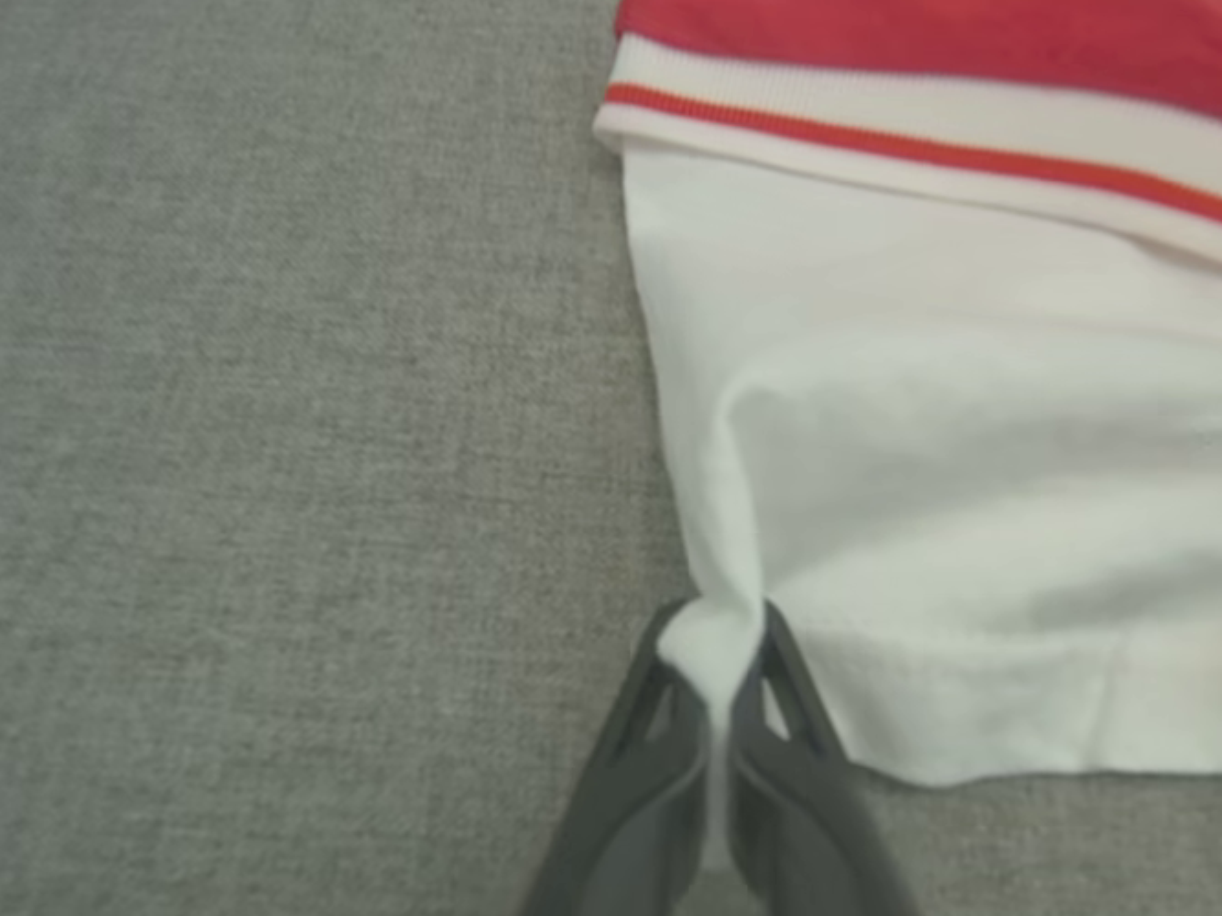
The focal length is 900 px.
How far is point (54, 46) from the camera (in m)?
0.150
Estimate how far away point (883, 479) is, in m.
0.100
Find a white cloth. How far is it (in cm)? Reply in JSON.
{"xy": [1092, 499], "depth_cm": 10.4}
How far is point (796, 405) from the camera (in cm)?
9.6
